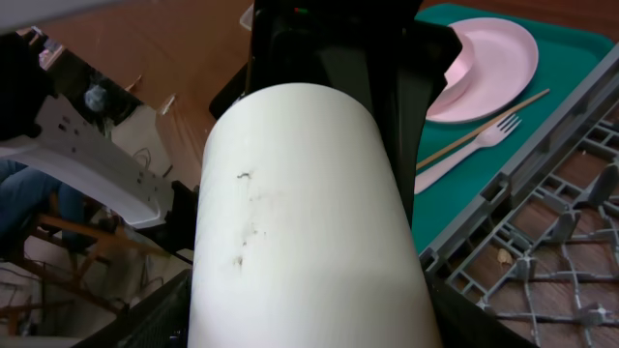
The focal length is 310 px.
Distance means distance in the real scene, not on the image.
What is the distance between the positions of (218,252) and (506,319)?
0.348 metres

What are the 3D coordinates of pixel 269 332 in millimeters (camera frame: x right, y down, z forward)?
(-7, 31, 60)

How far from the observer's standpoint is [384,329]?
0.061 meters

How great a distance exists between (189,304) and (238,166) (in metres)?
0.038

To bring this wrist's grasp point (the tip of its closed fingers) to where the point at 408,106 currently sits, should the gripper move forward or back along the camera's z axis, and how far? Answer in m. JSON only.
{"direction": "forward", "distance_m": 0.032}

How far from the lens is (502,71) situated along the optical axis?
16.94 inches

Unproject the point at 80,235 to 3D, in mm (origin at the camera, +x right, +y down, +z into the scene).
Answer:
(-1254, 351, 1725)

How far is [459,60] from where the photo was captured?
42.0 cm

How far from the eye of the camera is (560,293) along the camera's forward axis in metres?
0.300

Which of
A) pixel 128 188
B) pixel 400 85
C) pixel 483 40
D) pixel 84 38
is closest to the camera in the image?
pixel 400 85

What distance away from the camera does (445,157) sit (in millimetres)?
420

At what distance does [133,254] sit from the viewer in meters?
1.948

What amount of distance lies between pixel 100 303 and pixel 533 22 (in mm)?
2286

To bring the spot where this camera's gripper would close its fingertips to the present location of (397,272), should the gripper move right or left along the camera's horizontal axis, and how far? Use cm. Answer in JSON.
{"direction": "right", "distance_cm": 2.1}

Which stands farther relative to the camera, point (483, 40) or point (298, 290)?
point (483, 40)

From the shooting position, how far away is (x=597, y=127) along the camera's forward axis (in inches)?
13.21

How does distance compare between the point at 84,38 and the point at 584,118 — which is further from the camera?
the point at 84,38

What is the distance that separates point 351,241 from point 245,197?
29 millimetres

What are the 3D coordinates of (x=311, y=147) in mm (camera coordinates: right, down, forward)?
(1, -7, 86)

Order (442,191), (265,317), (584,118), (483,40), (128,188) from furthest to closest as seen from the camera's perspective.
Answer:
(483,40), (442,191), (128,188), (584,118), (265,317)

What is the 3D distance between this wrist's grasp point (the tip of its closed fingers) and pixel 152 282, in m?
1.961

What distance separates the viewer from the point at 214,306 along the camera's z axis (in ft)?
0.222

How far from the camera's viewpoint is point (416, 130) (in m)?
0.126

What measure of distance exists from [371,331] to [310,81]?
10.7cm

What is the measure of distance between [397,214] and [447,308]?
0.083 feet

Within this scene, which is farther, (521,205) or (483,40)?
(483,40)

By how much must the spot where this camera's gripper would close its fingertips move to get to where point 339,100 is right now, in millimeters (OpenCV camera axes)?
(11, -58, 6)
